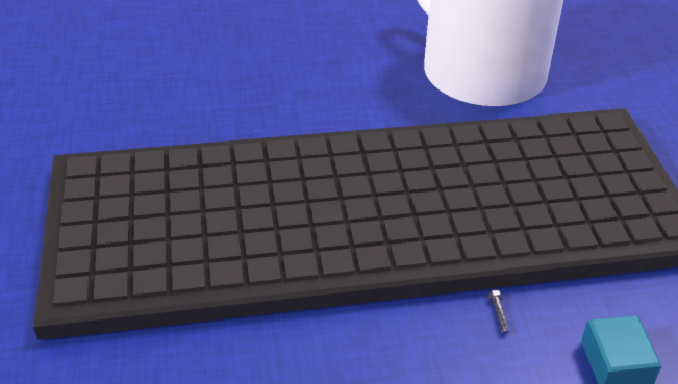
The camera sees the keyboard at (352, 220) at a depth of 48.6cm.
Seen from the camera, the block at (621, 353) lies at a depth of 41.6cm.
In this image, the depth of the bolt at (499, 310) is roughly 45.4cm.
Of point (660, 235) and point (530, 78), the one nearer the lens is point (660, 235).
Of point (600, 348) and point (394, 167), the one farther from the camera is point (394, 167).
